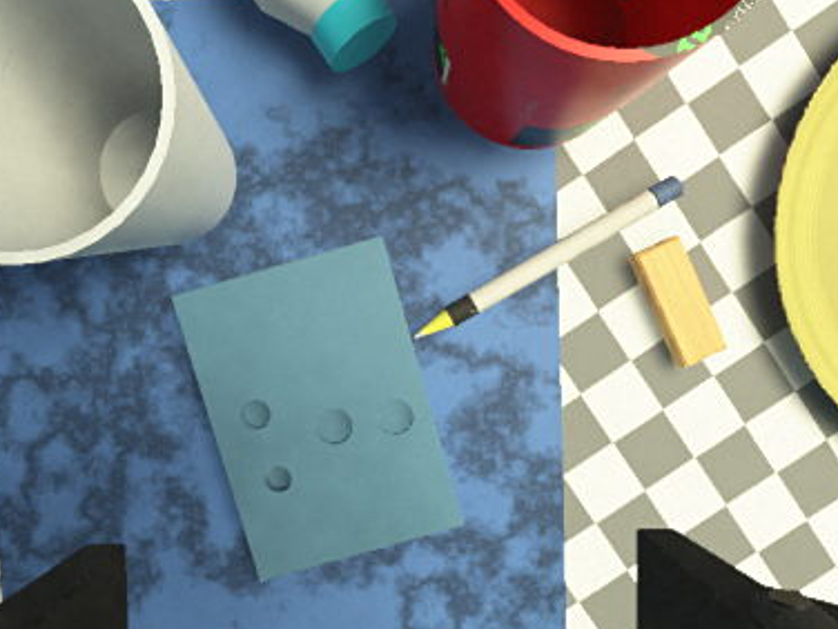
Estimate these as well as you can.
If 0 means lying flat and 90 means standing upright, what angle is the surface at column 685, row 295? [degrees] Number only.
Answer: 0
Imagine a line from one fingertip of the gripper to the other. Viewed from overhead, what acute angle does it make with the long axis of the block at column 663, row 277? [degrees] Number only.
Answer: 65
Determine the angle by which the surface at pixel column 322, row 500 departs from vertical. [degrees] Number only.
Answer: 90
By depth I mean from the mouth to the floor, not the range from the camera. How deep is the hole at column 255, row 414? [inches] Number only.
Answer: 0.2
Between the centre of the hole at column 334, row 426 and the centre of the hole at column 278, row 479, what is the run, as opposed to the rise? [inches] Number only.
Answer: 1.3
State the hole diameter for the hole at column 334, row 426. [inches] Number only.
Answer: 0.6
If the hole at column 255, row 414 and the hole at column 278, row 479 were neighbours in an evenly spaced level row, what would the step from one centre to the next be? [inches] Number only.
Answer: 1.2
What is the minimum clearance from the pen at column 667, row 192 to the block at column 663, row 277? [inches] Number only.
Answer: 0.5
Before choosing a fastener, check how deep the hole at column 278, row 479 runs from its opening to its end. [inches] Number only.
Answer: 0.2
